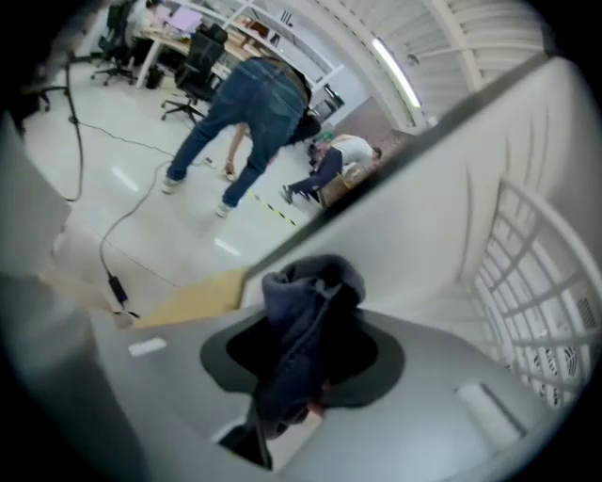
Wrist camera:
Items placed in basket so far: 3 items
Operator: what is distance of the spot at pixel (349, 257) to the camera
[mm] Leave out the unit.
Robot: 87
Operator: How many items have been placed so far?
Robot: 3 items have been placed so far.
Operator: What depth would a depth sensor at the camera report for the bunched cloth located at (309, 292)? [mm] Leave out the unit.
Robot: 85
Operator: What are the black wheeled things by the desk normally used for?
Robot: Sitting on
Operator: please estimate depth for the spot at pixel (227, 224)
[mm] Leave out the unit.
Robot: 1048
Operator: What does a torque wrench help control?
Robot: How tightly a fastener is turned
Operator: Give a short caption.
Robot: Gripper holding dark cloth in a busy workspace
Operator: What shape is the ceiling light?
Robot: It is a long, thin, straight strip.
